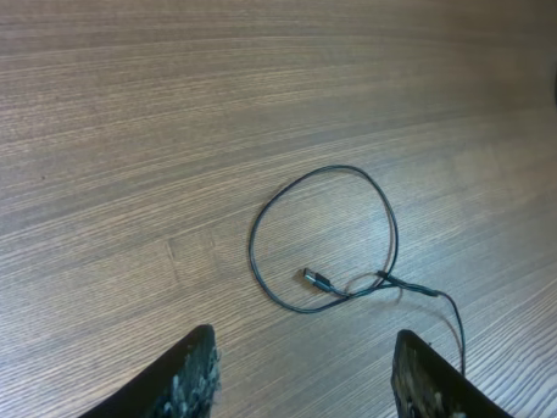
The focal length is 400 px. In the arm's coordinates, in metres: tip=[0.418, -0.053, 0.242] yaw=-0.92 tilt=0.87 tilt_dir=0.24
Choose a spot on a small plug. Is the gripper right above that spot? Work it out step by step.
Small plug: pixel (316, 278)
Going straight down, the gripper lands at: (170, 337)
Gap right in the picture ≈ 0.129 m
Gap up in the picture ≈ 0.057 m
Picture right, in the arm's axes = (cos(yaw), sin(yaw)) = (cos(-0.92), sin(-0.92)) = (0.606, -0.796)
Picture up, in the arm's axes = (-sin(yaw), cos(yaw)) = (0.796, 0.606)
Move = gap right · picture right + gap up · picture up = 0.129 · (0.606, -0.796) + 0.057 · (0.796, 0.606) = (0.124, -0.068) m
Target = tip + move = (0.418, -0.053) + (0.124, -0.068) = (0.542, -0.121) m
Length of the move = √(0.124² + (-0.068)²) = 0.141 m
Lined up (within 0.02 m)? 0.141 ≥ 0.02, so no
